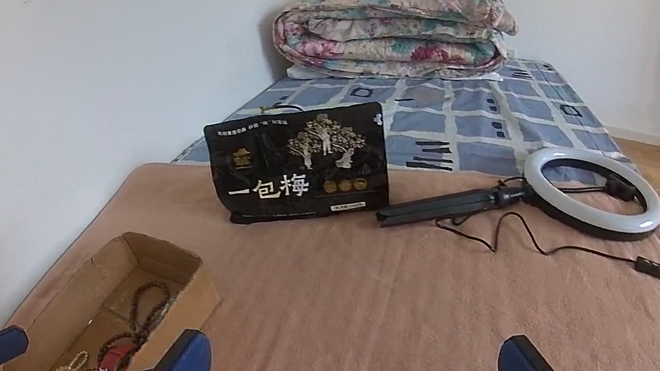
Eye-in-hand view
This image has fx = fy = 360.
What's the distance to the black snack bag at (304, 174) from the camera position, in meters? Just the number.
0.471
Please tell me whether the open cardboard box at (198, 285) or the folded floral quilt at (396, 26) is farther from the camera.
folded floral quilt
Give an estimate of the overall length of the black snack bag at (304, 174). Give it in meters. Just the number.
0.234
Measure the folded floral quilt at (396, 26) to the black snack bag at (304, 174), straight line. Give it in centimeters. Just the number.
74.1
